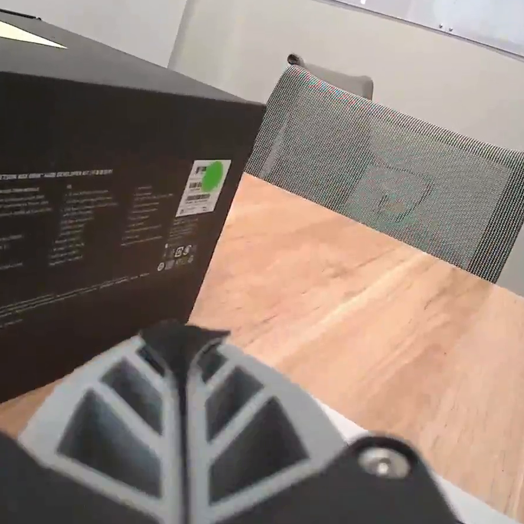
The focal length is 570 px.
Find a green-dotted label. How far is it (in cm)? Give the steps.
Location: (208, 177)
Edges: (194, 215), (213, 160)
Apparent span = √((213 − 194)² + (215 − 160)²) = 58 px
Real span ≈ 3.3 cm
Depth = focal length × real span / apparent span = 570 × 3.3 / 58 = 32.4 cm
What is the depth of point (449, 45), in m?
2.280
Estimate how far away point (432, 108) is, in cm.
232.9
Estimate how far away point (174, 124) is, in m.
0.272
